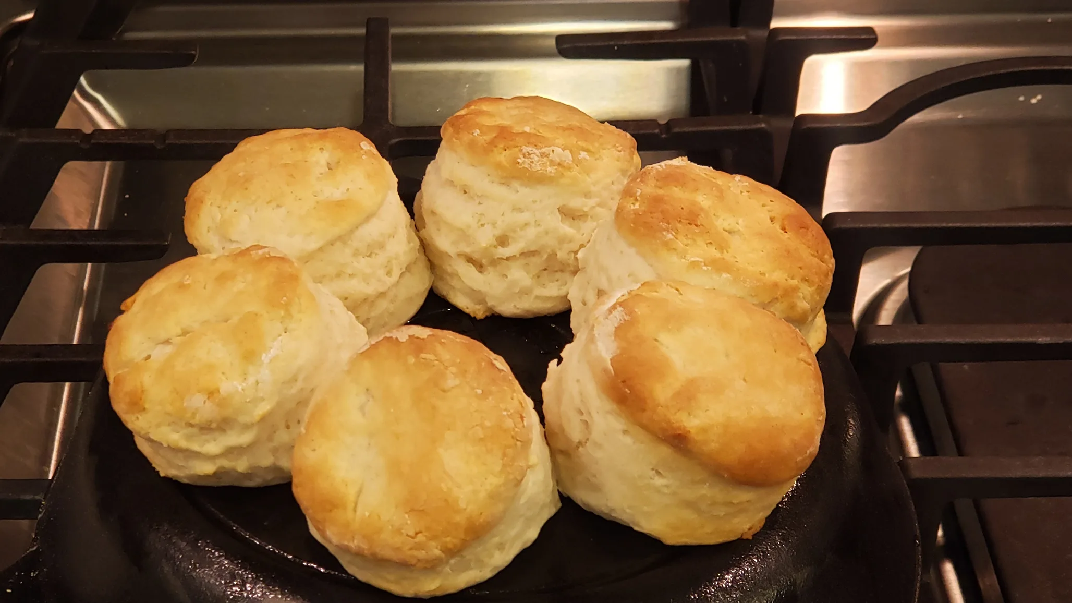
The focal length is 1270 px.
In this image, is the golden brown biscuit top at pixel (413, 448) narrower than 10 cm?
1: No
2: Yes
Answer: 2: Yes
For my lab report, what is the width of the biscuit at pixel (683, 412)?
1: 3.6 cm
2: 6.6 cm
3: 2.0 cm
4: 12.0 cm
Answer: 2: 6.6 cm
